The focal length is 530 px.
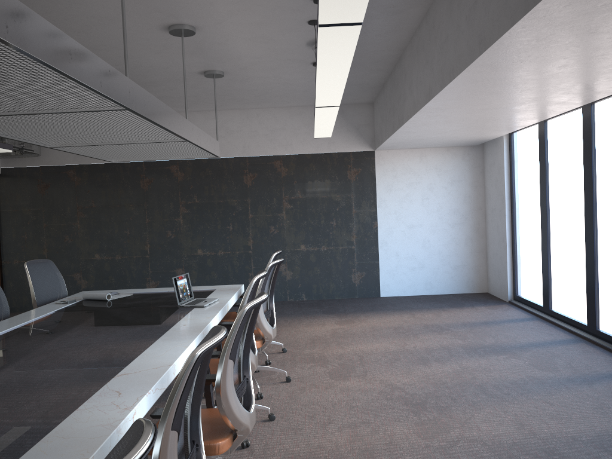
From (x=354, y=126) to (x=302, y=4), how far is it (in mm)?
4664

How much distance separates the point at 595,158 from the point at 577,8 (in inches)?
141

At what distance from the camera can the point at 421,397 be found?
439cm

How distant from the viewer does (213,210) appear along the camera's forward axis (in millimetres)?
9207

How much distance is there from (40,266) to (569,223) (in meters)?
6.16

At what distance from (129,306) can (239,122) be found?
4873mm

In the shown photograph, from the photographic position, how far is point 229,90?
301 inches

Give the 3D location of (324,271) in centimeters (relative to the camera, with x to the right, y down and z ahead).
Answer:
(32, 72, 923)

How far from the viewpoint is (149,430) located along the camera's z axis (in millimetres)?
1113

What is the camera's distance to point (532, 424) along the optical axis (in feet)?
12.4

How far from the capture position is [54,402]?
2504 mm

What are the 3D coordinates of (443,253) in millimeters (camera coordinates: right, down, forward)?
(2380, 410, 9196)

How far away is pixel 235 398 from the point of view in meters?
2.65

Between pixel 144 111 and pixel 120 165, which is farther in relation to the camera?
pixel 120 165

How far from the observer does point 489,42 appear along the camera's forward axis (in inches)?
128

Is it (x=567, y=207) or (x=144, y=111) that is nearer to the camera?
(x=144, y=111)

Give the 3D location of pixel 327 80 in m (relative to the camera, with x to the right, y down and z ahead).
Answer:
(0.14, -0.99, 3.52)

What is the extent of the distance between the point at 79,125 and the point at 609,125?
16.5ft

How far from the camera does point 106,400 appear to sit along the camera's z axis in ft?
8.18

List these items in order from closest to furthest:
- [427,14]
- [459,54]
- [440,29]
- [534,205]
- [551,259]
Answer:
[459,54] → [440,29] → [427,14] → [551,259] → [534,205]

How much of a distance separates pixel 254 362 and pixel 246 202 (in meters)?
5.60

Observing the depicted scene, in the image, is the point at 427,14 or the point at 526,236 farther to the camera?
the point at 526,236

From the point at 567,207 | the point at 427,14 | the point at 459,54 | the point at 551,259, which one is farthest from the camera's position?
the point at 551,259
